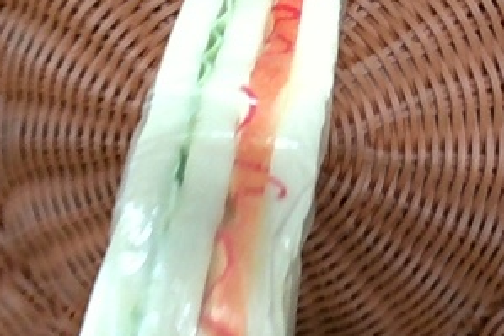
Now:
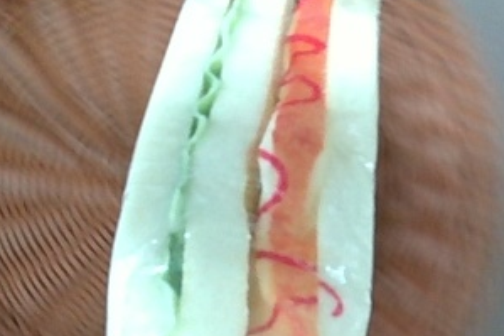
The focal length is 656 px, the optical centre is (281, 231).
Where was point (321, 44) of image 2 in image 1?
moved
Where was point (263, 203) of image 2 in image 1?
moved
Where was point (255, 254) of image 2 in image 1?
moved
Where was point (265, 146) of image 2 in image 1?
moved
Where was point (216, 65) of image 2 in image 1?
moved
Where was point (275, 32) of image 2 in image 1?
moved
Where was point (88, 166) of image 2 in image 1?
hidden
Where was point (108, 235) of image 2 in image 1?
hidden
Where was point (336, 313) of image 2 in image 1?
moved
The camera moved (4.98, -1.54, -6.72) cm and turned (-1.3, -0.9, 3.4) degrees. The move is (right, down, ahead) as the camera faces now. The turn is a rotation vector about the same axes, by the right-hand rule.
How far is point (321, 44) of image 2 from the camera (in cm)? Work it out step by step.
Match in image 1: it moved, so can't triangulate
Depth ≈ 14.3 cm
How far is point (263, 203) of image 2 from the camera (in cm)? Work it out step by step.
Match in image 1: it moved, so can't triangulate
Depth ≈ 12.6 cm
